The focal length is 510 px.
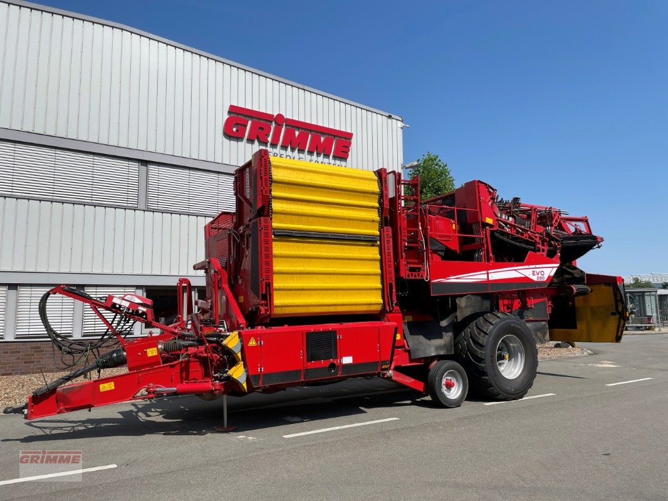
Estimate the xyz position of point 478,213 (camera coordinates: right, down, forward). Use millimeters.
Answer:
(2570, -652, 9070)

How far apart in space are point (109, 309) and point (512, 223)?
7.05 metres

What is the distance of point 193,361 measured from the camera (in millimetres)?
6742

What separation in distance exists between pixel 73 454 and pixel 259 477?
7.84 ft

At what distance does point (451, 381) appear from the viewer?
8336 mm

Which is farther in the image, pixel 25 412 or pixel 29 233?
pixel 29 233

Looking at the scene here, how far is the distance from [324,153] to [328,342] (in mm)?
11130

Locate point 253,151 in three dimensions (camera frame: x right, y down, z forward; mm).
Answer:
(-2494, -3057, 15789)

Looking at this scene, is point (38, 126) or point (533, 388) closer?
point (533, 388)

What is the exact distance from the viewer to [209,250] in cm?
889

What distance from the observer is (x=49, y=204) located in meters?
12.3

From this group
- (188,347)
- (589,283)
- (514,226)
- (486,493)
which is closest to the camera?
(486,493)

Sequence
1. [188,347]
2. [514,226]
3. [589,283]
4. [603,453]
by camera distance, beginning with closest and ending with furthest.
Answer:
[603,453] < [188,347] < [514,226] < [589,283]

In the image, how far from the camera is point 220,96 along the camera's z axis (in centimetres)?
1520

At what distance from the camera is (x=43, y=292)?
12031mm

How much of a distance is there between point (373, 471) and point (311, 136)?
13.4 metres

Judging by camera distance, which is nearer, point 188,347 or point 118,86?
point 188,347

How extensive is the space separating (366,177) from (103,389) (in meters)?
4.59

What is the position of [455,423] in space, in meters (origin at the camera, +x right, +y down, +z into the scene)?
(1.69, 2.41, 7.09)

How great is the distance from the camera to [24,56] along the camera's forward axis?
39.9ft

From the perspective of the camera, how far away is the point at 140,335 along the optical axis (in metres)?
13.3

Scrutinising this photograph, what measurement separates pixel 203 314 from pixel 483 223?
5.08m

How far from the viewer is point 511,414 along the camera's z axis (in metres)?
7.64
